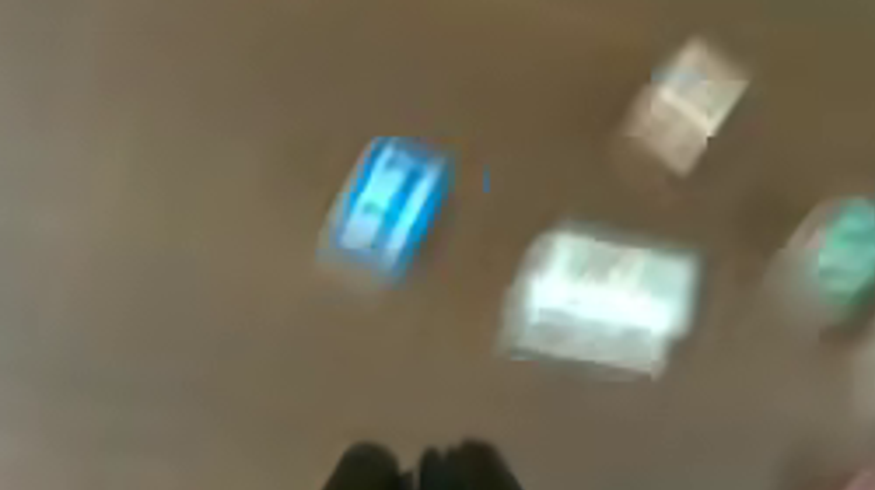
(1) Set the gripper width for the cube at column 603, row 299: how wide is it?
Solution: Around 6.7 cm.
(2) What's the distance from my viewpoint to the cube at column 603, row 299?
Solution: Around 42.0 cm.
